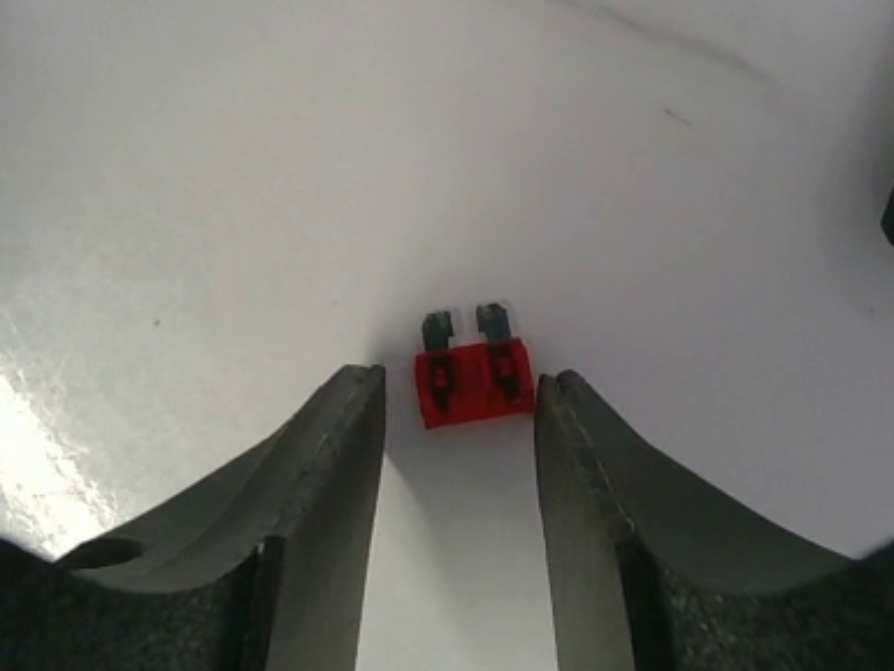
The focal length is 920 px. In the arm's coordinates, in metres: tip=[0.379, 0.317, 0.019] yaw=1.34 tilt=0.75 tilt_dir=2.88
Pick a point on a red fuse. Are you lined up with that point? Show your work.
Red fuse: at (477, 381)
Where the gripper would land, going straight down: (441, 388)
Offset right in the picture: about 0.006 m
Offset up in the picture: about 0.001 m
Picture right, in the arm's axes = (cos(yaw), sin(yaw)) = (cos(1.34), sin(1.34)) = (0.229, 0.973)
Picture up, in the arm's axes = (-sin(yaw), cos(yaw)) = (-0.973, 0.229)
Move = offset right * picture right + offset up * picture up = 0.006 * (0.229, 0.973) + 0.001 * (-0.973, 0.229) = (0.000, 0.006) m
New position = tip + move = (0.379, 0.317) + (0.000, 0.006) = (0.379, 0.323) m
Length of the move = sqrt(0.000^2 + 0.006^2) = 0.006 m
Lined up (within 0.02 m)? 0.006 < 0.02, so yes
